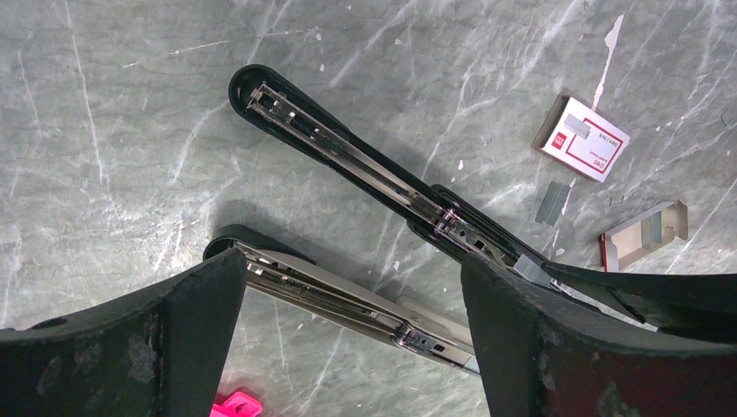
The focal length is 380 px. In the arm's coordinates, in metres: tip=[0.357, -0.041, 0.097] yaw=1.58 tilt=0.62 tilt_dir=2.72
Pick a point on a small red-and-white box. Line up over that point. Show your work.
Small red-and-white box: at (579, 138)
Spot straight below the gripper: (316, 191)
Gap right in the picture: about 0.183 m
Gap up in the picture: about 0.029 m
Picture right, in the arm's axes = (cos(yaw), sin(yaw)) = (cos(1.58), sin(1.58)) = (-0.009, 1.000)
Picture up, in the arm's axes = (-sin(yaw), cos(yaw)) = (-1.000, -0.009)
Move = gap right * picture right + gap up * picture up = 0.183 * (-0.009, 1.000) + 0.029 * (-1.000, -0.009) = (-0.031, 0.183) m
Target = tip + move = (0.357, -0.041) + (-0.031, 0.183) = (0.326, 0.142) m
Distance to move = sqrt((-0.031)^2 + 0.183^2) = 0.186 m
Lined up already (within 0.02 m)? 0.186 >= 0.02, so no
